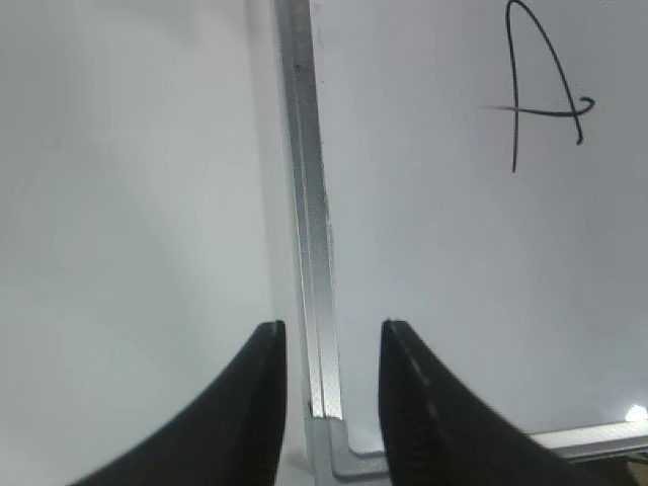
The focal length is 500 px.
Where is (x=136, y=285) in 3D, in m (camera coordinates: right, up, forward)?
(-0.100, -0.031, 0.265)

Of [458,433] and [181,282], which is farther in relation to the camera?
[181,282]

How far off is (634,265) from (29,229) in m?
0.333

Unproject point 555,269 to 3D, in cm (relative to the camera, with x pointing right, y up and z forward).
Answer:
(13.2, -2.5, 28.7)

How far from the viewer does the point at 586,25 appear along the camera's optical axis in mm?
276

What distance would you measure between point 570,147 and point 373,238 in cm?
12.2

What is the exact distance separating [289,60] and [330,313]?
0.137 m

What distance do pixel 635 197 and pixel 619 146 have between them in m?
0.031

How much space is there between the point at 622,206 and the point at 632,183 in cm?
1.4

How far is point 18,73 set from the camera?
0.250 m

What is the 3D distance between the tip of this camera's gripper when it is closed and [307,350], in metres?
0.159

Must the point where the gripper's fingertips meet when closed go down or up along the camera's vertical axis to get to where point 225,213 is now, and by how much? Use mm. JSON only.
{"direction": "up", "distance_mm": 43}

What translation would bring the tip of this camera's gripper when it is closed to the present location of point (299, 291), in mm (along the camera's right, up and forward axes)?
(-16, 0, 155)

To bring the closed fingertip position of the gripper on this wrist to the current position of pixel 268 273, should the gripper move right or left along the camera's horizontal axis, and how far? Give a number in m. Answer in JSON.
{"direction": "left", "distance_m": 0.033}

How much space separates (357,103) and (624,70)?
15.1 centimetres

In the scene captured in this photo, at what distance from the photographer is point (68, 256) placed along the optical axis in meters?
0.261

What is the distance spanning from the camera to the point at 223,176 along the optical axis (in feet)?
0.870

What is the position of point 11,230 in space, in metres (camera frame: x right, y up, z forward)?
(-0.159, -0.002, 0.256)

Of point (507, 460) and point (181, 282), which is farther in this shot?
point (181, 282)

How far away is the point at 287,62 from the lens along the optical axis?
261 mm

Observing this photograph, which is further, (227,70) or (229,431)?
(227,70)

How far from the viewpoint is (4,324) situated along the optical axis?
0.260 metres

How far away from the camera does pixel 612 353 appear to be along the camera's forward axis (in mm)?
295

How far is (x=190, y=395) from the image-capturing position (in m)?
0.274

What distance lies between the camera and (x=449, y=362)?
28.5cm
